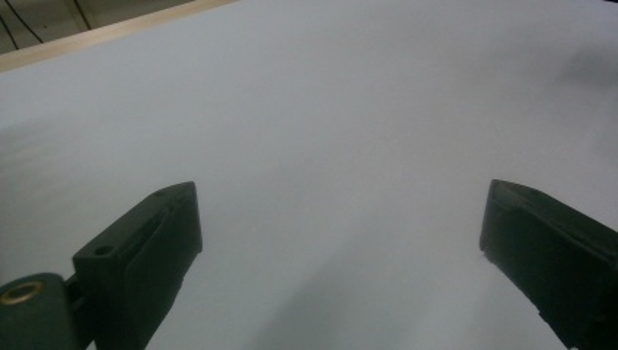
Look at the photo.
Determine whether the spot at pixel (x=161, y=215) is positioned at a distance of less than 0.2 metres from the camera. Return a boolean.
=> True
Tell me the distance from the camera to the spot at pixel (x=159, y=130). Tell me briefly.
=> The camera is 0.234 metres from the spot at pixel (x=159, y=130).
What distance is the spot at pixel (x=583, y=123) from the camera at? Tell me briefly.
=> About 0.239 metres.
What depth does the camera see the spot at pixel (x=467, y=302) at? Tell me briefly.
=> About 0.149 metres from the camera.
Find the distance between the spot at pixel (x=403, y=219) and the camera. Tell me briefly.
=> The camera is 0.181 metres from the spot at pixel (x=403, y=219).
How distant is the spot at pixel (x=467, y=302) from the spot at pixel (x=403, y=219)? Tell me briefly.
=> I get 0.052 metres.
